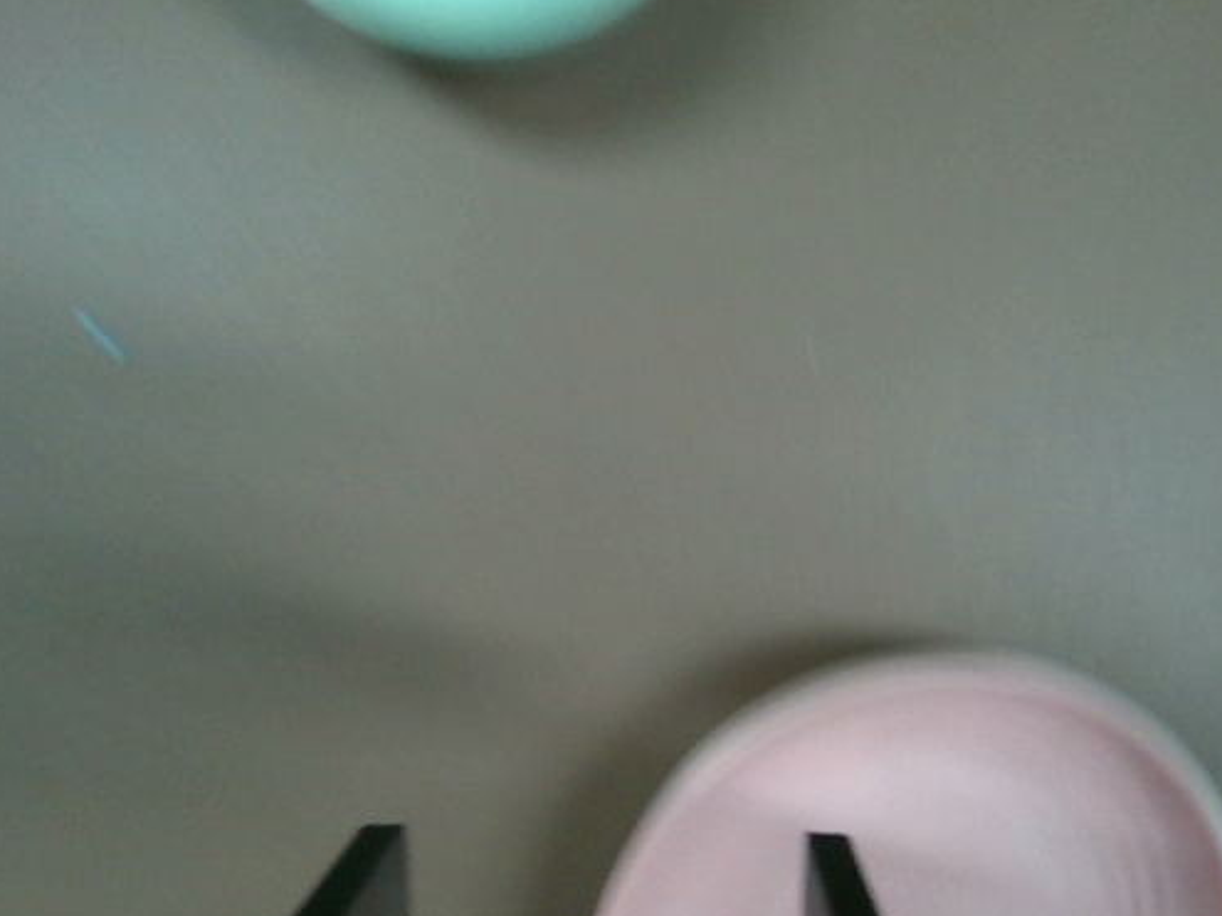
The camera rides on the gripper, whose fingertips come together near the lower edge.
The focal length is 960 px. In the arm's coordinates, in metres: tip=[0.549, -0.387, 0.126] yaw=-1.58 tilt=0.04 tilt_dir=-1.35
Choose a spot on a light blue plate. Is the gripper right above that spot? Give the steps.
Light blue plate: at (462, 1)
Where the gripper would land: (614, 717)
Gap right in the picture ≈ -0.035 m
Gap up in the picture ≈ 0.197 m
Picture right, in the arm's axes = (cos(yaw), sin(yaw)) = (cos(-1.58), sin(-1.58)) = (-0.009, -1.000)
Picture up, in the arm's axes = (-sin(yaw), cos(yaw)) = (1.000, -0.009)
Move = gap right × picture right + gap up × picture up = -0.035 × (-0.009, -1.000) + 0.197 × (1.000, -0.009) = (0.197, 0.033) m
Goal = tip + move = (0.549, -0.387) + (0.197, 0.033) = (0.746, -0.354) m
Length of the move = √(0.197² + 0.033²) = 0.200 m
Lined up (within 0.02 m)? 0.200 ≥ 0.02, so no
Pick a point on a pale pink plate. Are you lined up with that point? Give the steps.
Pale pink plate: at (1028, 818)
Where the gripper would land: (614, 717)
Gap right in the picture ≈ 0.120 m
Gap up in the picture ≈ -0.029 m
Picture right, in the arm's axes = (cos(yaw), sin(yaw)) = (cos(-1.58), sin(-1.58)) = (-0.009, -1.000)
Picture up, in the arm's axes = (-sin(yaw), cos(yaw)) = (1.000, -0.009)
Move = gap right × picture right + gap up × picture up = 0.120 × (-0.009, -1.000) + (-0.029) × (1.000, -0.009) = (-0.030, -0.120) m
Goal = tip + move = (0.549, -0.387) + (-0.030, -0.120) = (0.519, -0.507) m
Length of the move = √((-0.030)² + (-0.120)²) = 0.124 m
Lined up (within 0.02 m)? 0.124 ≥ 0.02, so no
